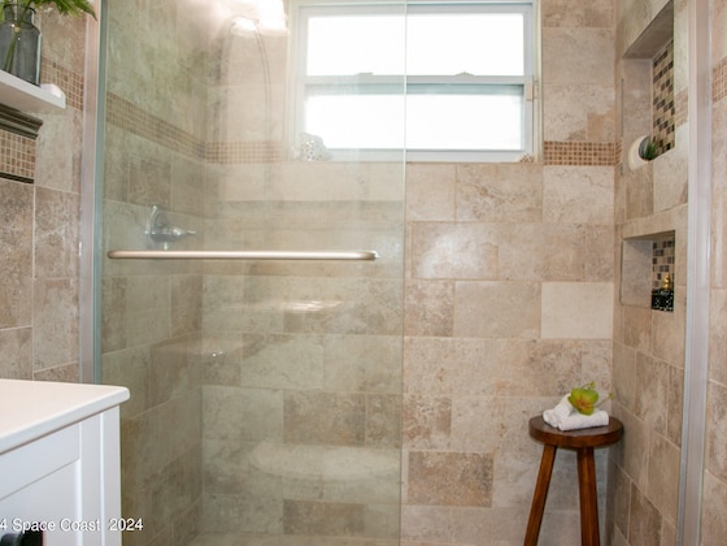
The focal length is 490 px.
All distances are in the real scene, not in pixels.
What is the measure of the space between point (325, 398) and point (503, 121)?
148cm

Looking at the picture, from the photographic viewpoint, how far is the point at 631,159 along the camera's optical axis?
1764 millimetres

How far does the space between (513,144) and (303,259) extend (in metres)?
1.27

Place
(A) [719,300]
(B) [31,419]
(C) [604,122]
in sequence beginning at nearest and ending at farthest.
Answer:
1. (B) [31,419]
2. (A) [719,300]
3. (C) [604,122]

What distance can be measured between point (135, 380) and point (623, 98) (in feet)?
6.61

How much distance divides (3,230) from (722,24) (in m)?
1.93

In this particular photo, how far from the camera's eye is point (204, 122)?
1.42 metres

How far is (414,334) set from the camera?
6.55 ft

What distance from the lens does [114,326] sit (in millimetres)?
1527

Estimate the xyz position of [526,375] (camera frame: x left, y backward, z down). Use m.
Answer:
(-0.66, -1.96, 0.41)

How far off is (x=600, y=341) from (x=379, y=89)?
1333 millimetres

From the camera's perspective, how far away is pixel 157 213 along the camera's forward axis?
1.46m

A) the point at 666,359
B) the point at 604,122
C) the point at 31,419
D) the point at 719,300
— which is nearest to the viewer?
the point at 31,419

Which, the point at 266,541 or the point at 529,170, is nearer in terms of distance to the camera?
the point at 266,541

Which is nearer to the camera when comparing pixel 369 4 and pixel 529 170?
pixel 369 4

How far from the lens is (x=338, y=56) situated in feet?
4.54

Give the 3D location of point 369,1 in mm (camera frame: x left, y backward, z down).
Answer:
(-17, -1388, -772)

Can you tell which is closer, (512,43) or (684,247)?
(684,247)

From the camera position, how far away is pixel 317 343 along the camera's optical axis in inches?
55.4

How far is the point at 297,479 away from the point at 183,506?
0.36 meters

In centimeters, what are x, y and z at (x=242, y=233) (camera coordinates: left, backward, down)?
(35, -140, -11)

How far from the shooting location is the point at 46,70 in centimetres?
138

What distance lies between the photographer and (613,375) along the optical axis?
192cm
